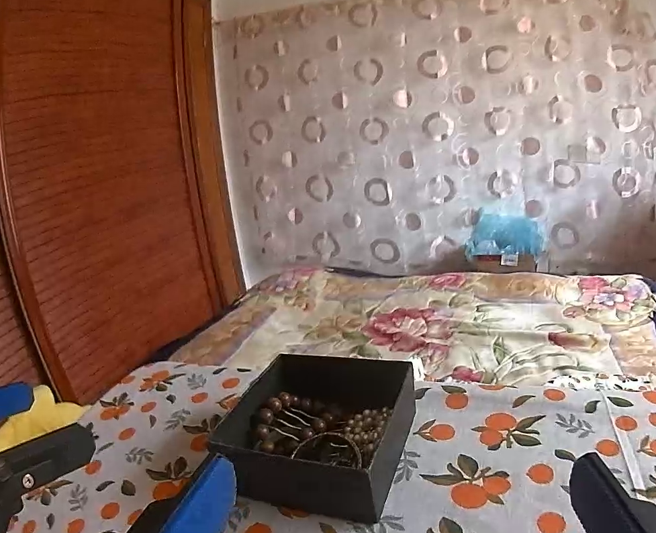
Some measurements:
Measured from the camera, the point at (414,286) is 1.4 m away.
Measured from the camera, the point at (264,161) is 2.3 m away.
Measured from the camera, the point at (135,507) is 0.3 m away.
Measured from the camera, the point at (219,175) is 2.3 m away.
